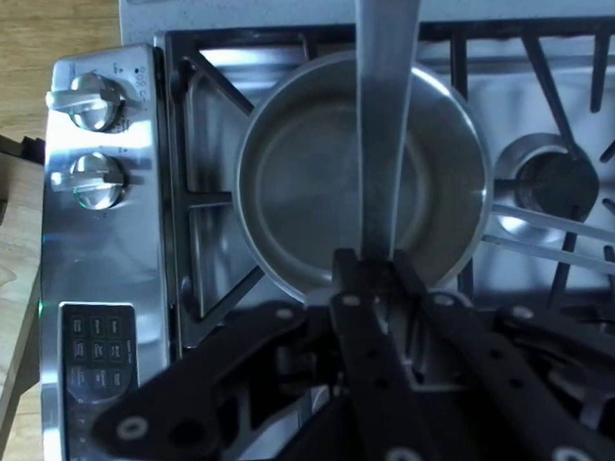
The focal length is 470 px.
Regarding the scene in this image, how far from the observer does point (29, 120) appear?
1.26m

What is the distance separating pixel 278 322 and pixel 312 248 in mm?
292

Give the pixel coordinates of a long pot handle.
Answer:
(586, 243)

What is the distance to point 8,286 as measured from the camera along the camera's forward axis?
0.61 m

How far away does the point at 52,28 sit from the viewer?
1.26 m

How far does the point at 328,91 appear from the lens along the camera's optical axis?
14.63 inches

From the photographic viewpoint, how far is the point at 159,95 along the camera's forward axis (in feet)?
1.38

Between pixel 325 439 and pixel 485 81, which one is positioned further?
pixel 485 81

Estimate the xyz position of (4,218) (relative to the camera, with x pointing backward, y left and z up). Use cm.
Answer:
(-60.6, 40.4, 1.6)

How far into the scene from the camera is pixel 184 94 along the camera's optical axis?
1.403ft

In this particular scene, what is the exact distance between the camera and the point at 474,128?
316 mm

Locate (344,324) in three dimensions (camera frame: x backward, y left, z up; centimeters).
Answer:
(-11.4, -0.9, -2.3)

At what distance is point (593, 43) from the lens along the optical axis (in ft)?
1.44

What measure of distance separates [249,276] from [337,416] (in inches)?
12.99

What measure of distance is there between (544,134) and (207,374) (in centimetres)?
48.7

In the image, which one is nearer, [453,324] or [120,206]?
[453,324]

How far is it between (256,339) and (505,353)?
5.4 cm

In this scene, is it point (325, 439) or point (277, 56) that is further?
point (277, 56)
